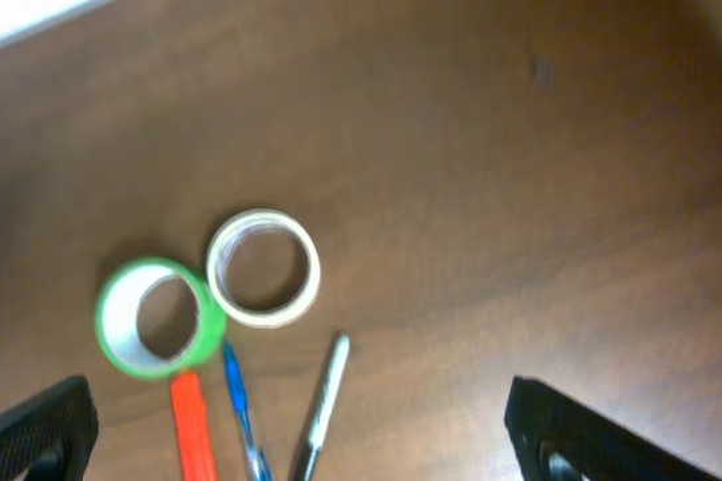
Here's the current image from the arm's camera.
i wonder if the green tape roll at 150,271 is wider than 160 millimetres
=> No.
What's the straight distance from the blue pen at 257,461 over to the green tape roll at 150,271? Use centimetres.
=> 17.5
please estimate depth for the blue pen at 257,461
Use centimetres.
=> 34.4
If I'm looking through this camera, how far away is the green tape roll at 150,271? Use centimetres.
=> 35.3
